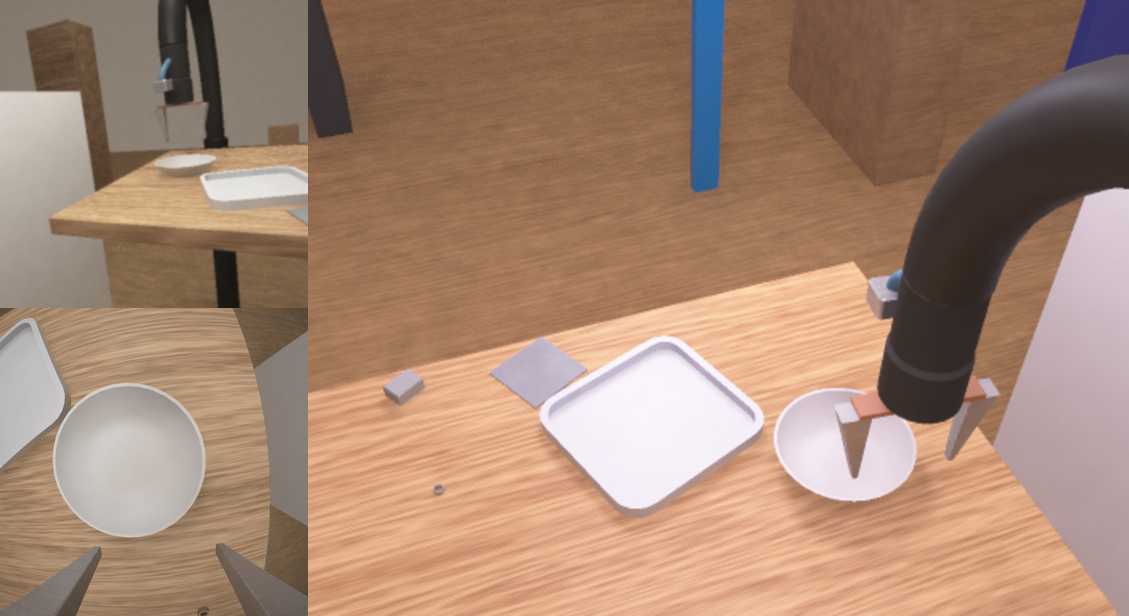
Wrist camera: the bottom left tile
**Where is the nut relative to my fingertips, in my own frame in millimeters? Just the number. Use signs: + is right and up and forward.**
+66, -151, +62

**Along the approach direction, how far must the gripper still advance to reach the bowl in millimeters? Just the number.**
61

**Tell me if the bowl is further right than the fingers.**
no

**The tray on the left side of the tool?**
yes

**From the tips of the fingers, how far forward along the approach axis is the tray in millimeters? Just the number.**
60

